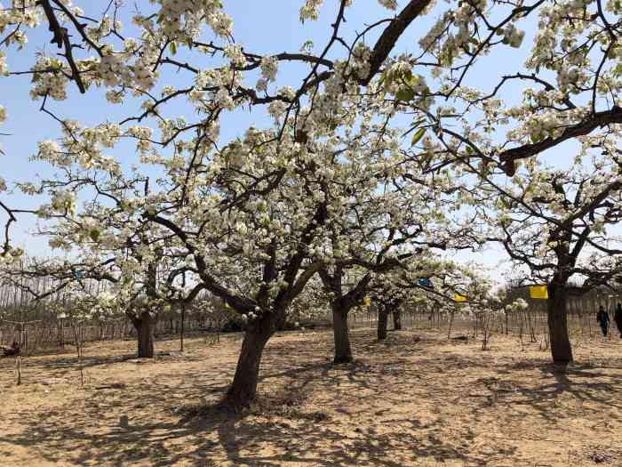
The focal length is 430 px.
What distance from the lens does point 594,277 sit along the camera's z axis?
8.41 m

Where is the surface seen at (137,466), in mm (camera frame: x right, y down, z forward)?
(-2038, 2732, 5059)

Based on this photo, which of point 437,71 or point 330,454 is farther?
point 330,454

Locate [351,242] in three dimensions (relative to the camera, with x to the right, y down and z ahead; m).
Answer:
(0.83, 0.18, 8.86)

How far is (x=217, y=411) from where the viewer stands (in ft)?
23.5

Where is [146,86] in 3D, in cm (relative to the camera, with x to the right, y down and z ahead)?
(-97, -87, 255)

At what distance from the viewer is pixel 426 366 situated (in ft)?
38.4

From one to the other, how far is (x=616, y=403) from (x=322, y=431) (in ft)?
16.8

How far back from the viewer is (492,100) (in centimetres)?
561

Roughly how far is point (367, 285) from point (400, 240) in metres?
3.17

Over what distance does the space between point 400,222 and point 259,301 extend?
3.66 m

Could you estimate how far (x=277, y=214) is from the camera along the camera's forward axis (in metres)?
8.99

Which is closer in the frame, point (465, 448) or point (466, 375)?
point (465, 448)

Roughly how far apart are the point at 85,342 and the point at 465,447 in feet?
72.9

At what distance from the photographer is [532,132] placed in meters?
3.15

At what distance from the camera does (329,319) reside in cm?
3281

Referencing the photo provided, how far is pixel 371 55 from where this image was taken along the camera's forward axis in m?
3.17

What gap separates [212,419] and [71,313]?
10420mm

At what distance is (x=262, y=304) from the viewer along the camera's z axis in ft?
24.7

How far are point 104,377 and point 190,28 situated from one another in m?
10.2

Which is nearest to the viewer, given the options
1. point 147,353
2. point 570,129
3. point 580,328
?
point 570,129

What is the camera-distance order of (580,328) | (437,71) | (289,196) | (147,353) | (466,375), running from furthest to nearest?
(580,328) > (147,353) > (466,375) > (289,196) > (437,71)

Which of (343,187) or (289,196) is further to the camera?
(343,187)
